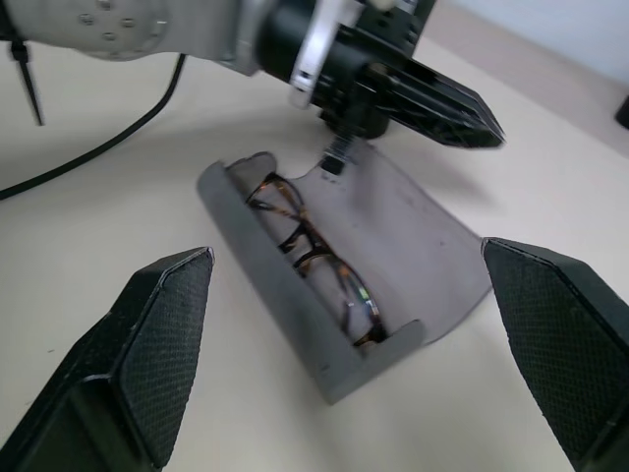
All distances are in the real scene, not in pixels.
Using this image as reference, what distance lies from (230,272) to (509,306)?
6.26 inches

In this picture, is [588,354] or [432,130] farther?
[432,130]

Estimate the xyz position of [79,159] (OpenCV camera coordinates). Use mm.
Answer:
(-162, -54, 273)

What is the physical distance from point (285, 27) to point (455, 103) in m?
0.11

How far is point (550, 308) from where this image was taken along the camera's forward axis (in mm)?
74

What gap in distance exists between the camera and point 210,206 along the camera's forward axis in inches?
9.92

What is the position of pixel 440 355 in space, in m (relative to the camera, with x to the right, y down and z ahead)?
(0.067, 0.060, 0.196)

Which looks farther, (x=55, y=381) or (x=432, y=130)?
(x=432, y=130)

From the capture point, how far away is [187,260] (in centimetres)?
8.6

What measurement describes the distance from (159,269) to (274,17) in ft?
0.61

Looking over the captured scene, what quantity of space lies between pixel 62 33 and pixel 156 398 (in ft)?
0.69

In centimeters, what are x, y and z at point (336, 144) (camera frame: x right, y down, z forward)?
(1.7, -5.5, 23.5)

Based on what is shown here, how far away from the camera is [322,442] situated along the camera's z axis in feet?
0.54

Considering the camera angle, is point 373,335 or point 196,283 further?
point 373,335

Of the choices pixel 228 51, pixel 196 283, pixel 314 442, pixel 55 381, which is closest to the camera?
pixel 55 381

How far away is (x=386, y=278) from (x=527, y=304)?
0.15 m

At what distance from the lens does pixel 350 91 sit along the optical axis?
0.22 m

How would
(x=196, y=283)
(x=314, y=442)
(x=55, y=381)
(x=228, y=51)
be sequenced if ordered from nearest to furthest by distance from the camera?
1. (x=55, y=381)
2. (x=196, y=283)
3. (x=314, y=442)
4. (x=228, y=51)

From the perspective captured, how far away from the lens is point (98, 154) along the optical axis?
0.28 meters

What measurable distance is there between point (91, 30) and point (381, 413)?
235 millimetres

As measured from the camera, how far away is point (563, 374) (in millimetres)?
70

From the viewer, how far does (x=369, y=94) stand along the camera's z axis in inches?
8.78

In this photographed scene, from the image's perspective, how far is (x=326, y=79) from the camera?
0.725 ft
